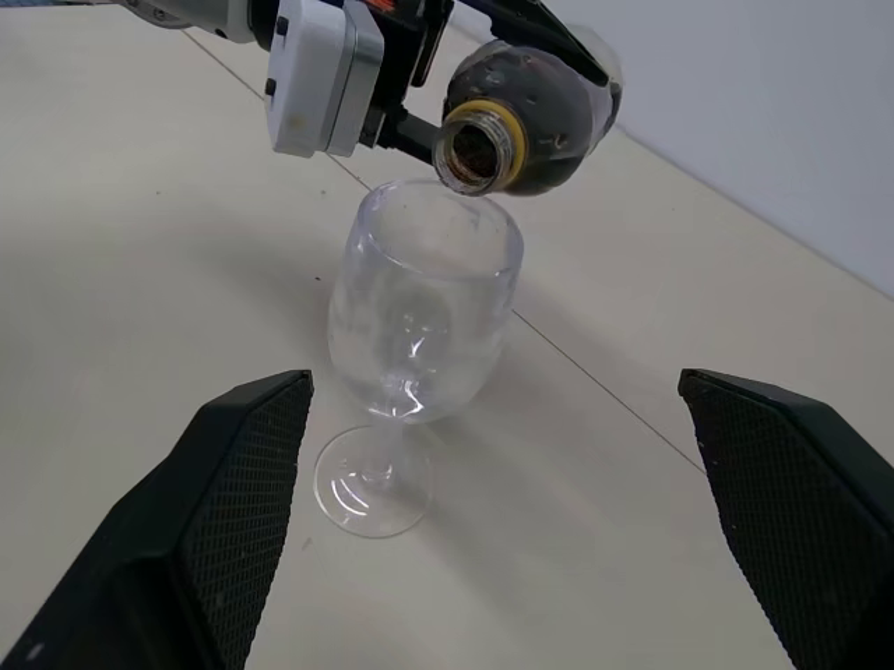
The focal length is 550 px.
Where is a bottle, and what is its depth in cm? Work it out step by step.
Location: (525, 119)
Edge pixels: (504, 191), (546, 53)
Span in the image = sqrt((546 - 504)^2 + (191 - 53)^2) = 144 px
True span: about 5.5 cm
Distance from the camera = focal length * true span / span in the image = 550 * 5.5 / 144 = 21.0 cm
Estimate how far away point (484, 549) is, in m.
0.30
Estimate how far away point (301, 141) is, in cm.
19.4
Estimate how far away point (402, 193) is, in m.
0.20
